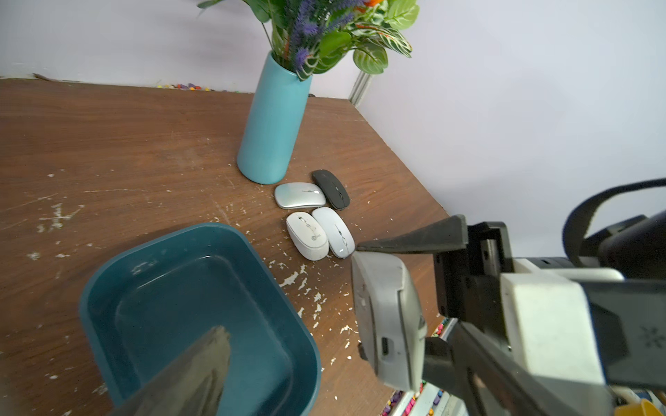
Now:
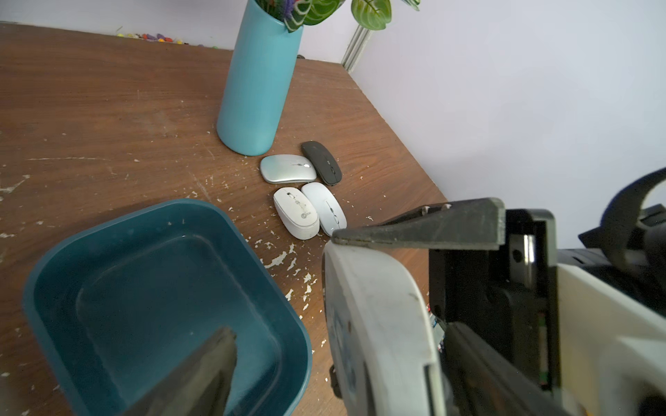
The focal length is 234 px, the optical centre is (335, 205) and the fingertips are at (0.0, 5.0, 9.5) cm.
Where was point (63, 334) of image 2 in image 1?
[106, 340]
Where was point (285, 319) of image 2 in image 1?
[296, 334]
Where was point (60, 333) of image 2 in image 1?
[105, 339]
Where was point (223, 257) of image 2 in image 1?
[241, 276]
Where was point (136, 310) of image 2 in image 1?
[164, 322]
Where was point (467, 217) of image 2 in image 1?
[441, 227]
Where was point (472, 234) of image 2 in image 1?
[446, 238]
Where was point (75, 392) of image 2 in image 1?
[117, 389]
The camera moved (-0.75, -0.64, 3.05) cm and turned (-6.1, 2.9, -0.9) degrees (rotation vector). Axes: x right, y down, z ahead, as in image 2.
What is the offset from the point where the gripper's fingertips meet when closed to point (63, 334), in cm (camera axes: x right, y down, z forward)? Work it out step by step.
Match in image 1: (106, 340)
Lens distortion: small
Corrected for the turn = (106, 340) rotated by (6.1, -2.9, 0.9) degrees = (93, 311)
Parallax in x = 93 - 63 = 30 px
Pixels from centre = 93 - 335 = -242 px
Depth = (focal length · move right - pixels from centre · move ahead) / parallax = (234 · (-0.75) - (-242) · 3.05) / 30 = (-175.5 - (-738.1)) / 30 = 562.6 / 30 = 18.8 cm
Right of the camera ≈ -21.9 cm
Down from the camera ≈ 9.8 cm
From the fingertips = (right, down, depth) - fingertips = (-21.9, 9.8, 18.8) - (0.0, 5.0, 9.5) = (-21.9, 4.8, 9.3) cm
Is that point where the fingertips would close? no
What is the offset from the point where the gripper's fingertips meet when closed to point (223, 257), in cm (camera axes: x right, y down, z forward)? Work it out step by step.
Match in image 1: (241, 276)
Lens distortion: small
Corrected for the turn = (241, 276) rotated by (6.1, -2.9, 0.9) degrees = (229, 249)
Parallax in y = 249 - 257 = -8 px, too small to triangulate
Estimated depth ≈ 30.6 cm
Right of the camera ≈ -14.6 cm
Down from the camera ≈ 6.4 cm
From the fingertips = (right, down, depth) - fingertips = (-14.6, 6.4, 30.6) - (0.0, 5.0, 9.5) = (-14.6, 1.4, 21.1) cm
Is that point where the fingertips would close? no
